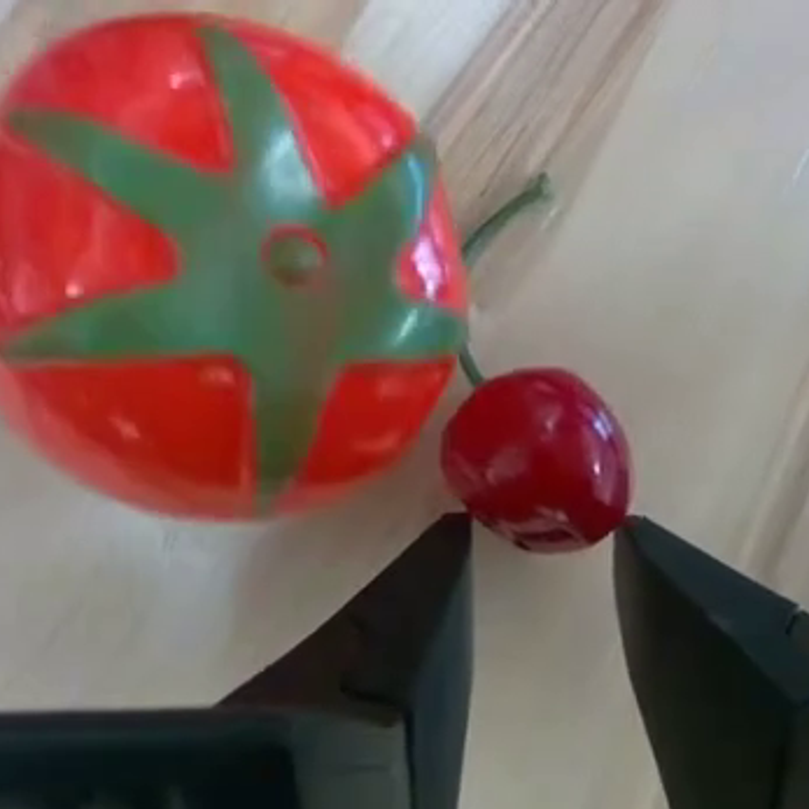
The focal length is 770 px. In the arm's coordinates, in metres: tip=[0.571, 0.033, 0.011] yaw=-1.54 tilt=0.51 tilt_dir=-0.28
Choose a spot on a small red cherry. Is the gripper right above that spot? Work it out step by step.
Small red cherry: pixel (539, 458)
Spot straight below the gripper: (564, 546)
Offset right in the picture ≈ -0.006 m
Offset up in the picture ≈ 0.012 m
Picture right, in the arm's axes = (cos(yaw), sin(yaw)) = (cos(-1.54), sin(-1.54)) = (0.031, -1.000)
Picture up, in the arm's axes = (-sin(yaw), cos(yaw)) = (1.000, 0.031)
Move = offset right · picture right + offset up · picture up = -0.006 · (0.031, -1.000) + 0.012 · (1.000, 0.031) = (0.012, 0.006) m
Goal = tip + move = (0.571, 0.033) + (0.012, 0.006) = (0.583, 0.039) m
Length of the move = √(0.012² + 0.006²) = 0.013 m
Lined up (within 0.02 m)? 0.013 < 0.02, so yes
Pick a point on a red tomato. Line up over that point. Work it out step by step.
Red tomato: pixel (203, 262)
Spot straight below the gripper: (564, 546)
Offset right in the picture ≈ -0.045 m
Offset up in the picture ≈ 0.030 m
Picture right, in the arm's axes = (cos(yaw), sin(yaw)) = (cos(-1.54), sin(-1.54)) = (0.031, -1.000)
Picture up, in the arm's axes = (-sin(yaw), cos(yaw)) = (1.000, 0.031)
Move = offset right · picture right + offset up · picture up = -0.045 · (0.031, -1.000) + 0.030 · (1.000, 0.031) = (0.029, 0.046) m
Goal = tip + move = (0.571, 0.033) + (0.029, 0.046) = (0.600, 0.079) m
Length of the move = √(0.029² + 0.046²) = 0.054 m
Lined up before moving (within 0.02 m)? 0.054 ≥ 0.02, so no
